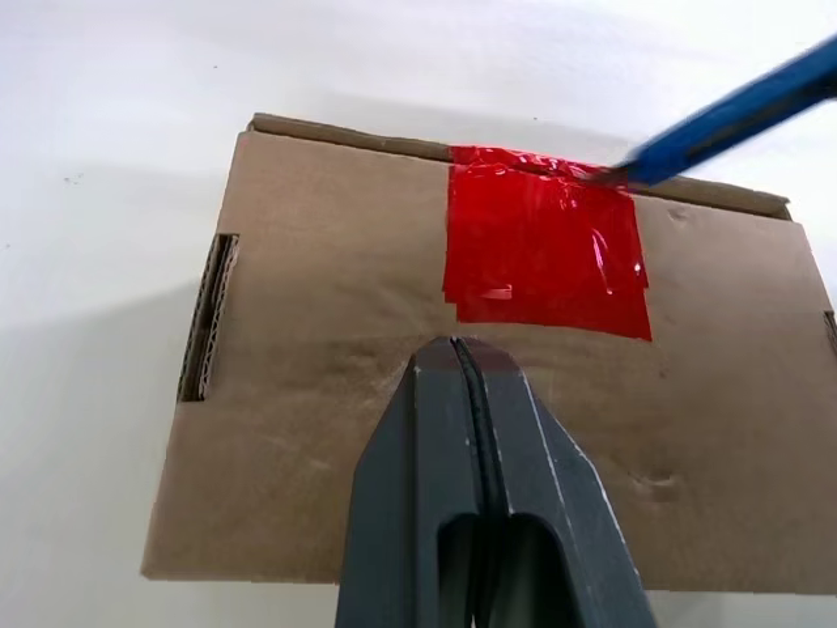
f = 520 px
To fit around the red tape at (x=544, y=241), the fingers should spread 0.05 m.
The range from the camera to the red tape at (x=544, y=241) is 0.12 m.
